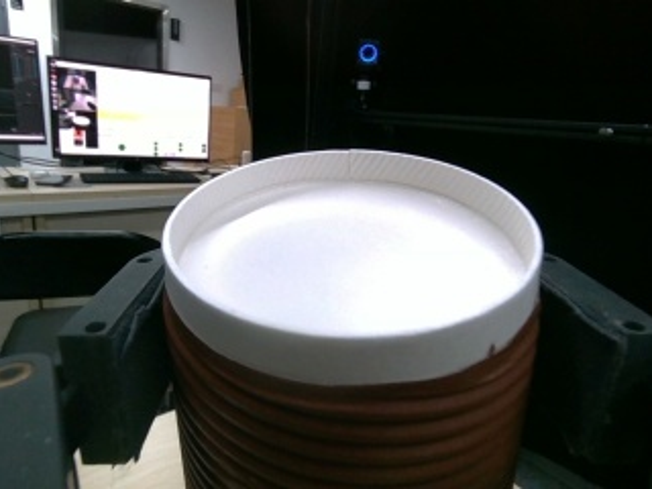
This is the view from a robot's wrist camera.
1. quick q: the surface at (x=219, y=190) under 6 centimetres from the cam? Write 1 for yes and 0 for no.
0
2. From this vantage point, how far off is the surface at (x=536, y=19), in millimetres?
roughly 1030 millimetres
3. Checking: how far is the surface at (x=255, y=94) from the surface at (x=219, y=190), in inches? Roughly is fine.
roughly 54 inches
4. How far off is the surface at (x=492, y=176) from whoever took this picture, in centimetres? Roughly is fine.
roughly 119 centimetres
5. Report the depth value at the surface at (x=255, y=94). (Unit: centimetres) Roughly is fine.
roughly 137 centimetres
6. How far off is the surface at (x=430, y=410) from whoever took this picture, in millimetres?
roughly 62 millimetres
